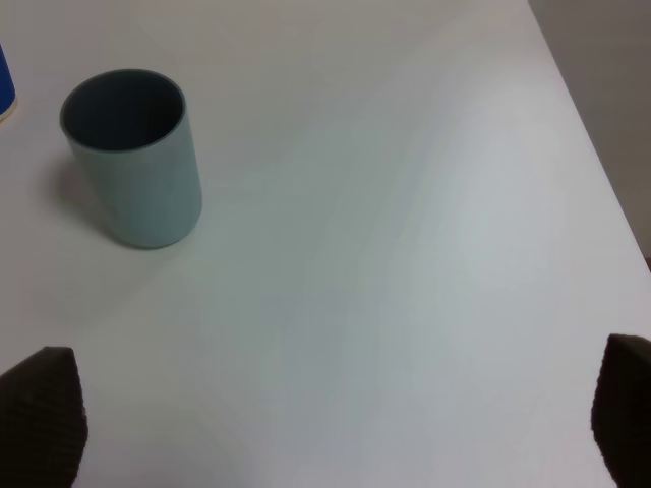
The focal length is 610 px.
**Question:** The point at (284, 311) — depth? Reply in plain English.
**Answer:** The depth at the point at (284, 311) is 370mm.

**Question:** Which is the more distant of the point at (146, 173) and the point at (33, 214)? Reply in plain English.
**Answer:** Of the point at (146, 173) and the point at (33, 214), the more distant from the viewpoint is the point at (33, 214).

**Question:** Check: the point at (101, 402) nearer than 800mm to camera? Answer yes or no.
**Answer:** Yes

**Question:** What distance is there between the point at (284, 311) and the point at (101, 402)? Reply in plain English.
**Answer:** From the point at (284, 311) to the point at (101, 402) it is 112mm.

**Question:** Let me know the depth of the point at (568, 417). Reply in plain English.
**Answer:** Looking through the camera, the point at (568, 417) is about 333mm away.

**Question:** Let me know the depth of the point at (591, 153). Reply in plain English.
**Answer:** The point at (591, 153) appears at a camera distance of 467mm.

**Question:** For this image, determine the depth of the point at (371, 243). Reply in plain English.
**Answer:** The distance from the camera to the point at (371, 243) is 405mm.

